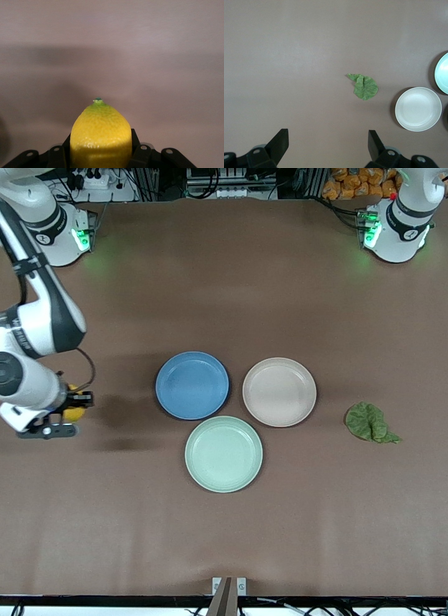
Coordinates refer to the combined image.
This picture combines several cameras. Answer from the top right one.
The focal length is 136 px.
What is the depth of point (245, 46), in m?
0.607
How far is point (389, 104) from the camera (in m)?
0.611
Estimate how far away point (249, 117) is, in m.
0.644
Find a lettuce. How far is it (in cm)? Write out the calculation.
Location: (364, 86)
Edge pixels: (360, 74), (369, 99)
Apparent span = sqrt((369 - 360)^2 + (99 - 74)^2) = 27 px
Actual span ≈ 12.0 cm
Depth = focal length * actual span / apparent span = 136 * 12.0 / 27 = 60.4 cm
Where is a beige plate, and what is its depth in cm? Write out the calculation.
Location: (418, 109)
Edge pixels: (418, 87), (418, 131)
Apparent span = 131 - 87 = 44 px
Actual span ≈ 19.8 cm
Depth = focal length * actual span / apparent span = 136 * 19.8 / 44 = 61.2 cm
